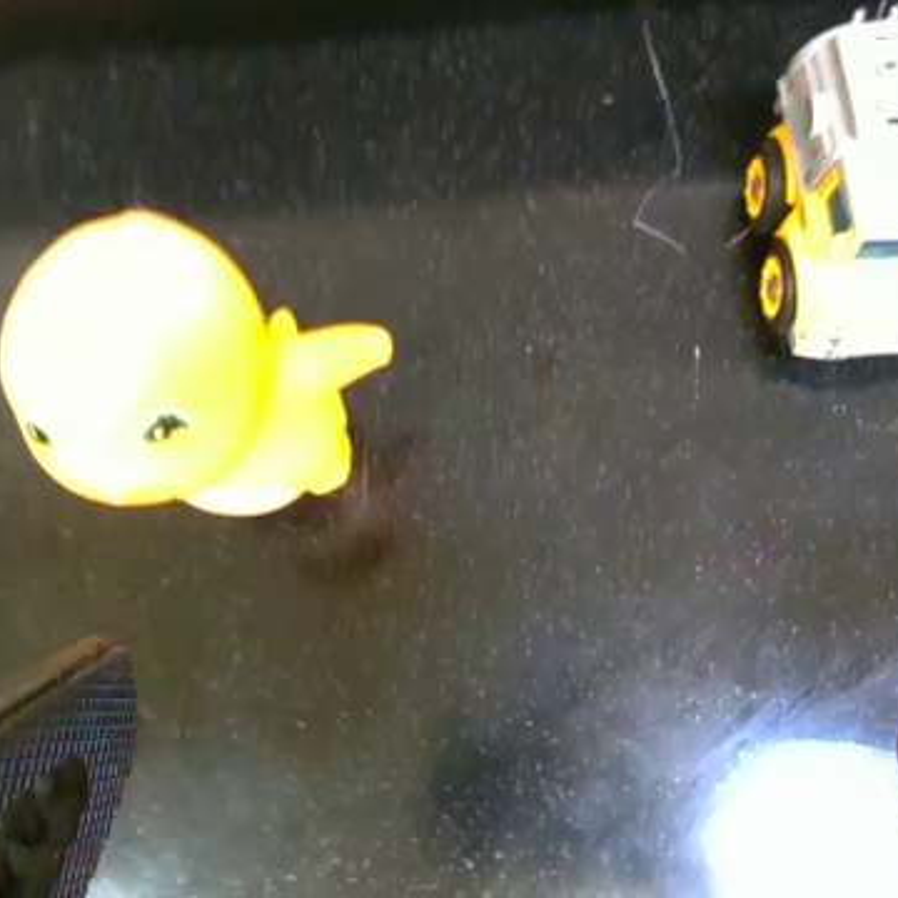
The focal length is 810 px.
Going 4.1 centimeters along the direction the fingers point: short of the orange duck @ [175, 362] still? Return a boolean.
true
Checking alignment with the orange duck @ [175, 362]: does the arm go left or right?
left
